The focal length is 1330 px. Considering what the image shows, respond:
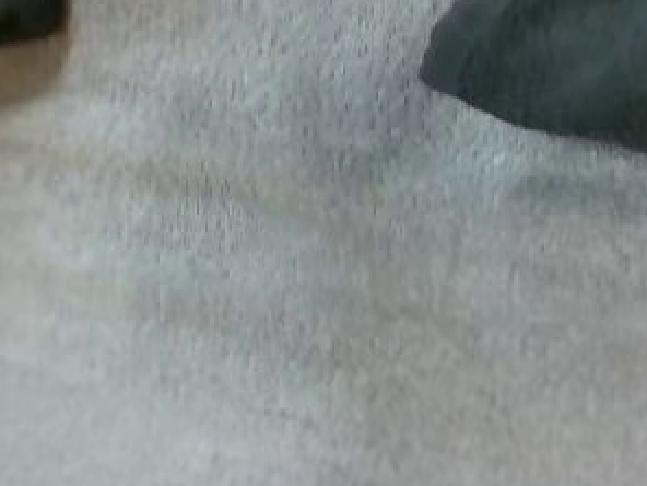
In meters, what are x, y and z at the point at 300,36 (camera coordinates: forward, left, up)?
(0.452, 0.008, 0.069)

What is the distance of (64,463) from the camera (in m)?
0.492

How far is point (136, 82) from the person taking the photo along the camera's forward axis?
1.652 feet

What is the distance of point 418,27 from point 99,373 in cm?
17.4

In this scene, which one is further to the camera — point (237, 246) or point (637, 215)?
point (237, 246)

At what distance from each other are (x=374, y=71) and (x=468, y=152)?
49 mm

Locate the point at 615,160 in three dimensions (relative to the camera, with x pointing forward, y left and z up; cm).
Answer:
(36.4, -8.0, 2.2)

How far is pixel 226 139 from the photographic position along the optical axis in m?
0.467

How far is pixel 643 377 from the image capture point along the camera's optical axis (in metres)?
0.347

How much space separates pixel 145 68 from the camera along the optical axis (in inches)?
19.73

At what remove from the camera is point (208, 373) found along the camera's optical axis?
1.485ft

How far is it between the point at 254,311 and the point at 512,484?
117mm

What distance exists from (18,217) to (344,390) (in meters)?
0.186

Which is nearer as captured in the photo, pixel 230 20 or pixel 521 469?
pixel 521 469

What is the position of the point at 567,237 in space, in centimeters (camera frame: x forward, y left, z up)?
(37.0, -6.8, 0.2)

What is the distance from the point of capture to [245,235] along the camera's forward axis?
0.452 m

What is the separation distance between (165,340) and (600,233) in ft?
0.567

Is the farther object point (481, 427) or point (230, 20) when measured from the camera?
point (230, 20)

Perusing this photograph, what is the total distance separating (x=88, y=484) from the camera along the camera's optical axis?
482 mm

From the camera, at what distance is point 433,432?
387 millimetres

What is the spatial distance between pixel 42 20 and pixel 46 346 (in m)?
0.130
